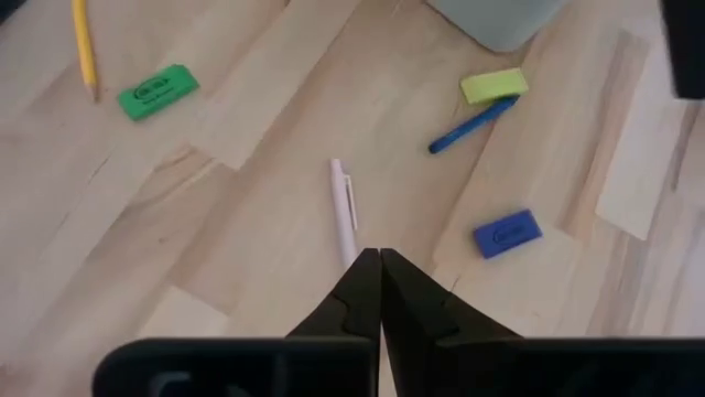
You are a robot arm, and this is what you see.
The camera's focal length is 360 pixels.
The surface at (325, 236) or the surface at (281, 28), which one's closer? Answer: the surface at (325, 236)
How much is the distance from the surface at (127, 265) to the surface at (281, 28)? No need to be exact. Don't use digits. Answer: one hundred ninety-eight millimetres
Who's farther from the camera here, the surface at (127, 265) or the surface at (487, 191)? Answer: the surface at (487, 191)
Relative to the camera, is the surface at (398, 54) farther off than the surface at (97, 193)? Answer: yes
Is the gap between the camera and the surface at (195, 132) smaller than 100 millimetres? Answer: no
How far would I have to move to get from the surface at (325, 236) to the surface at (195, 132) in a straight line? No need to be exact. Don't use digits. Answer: one hundred thirteen millimetres
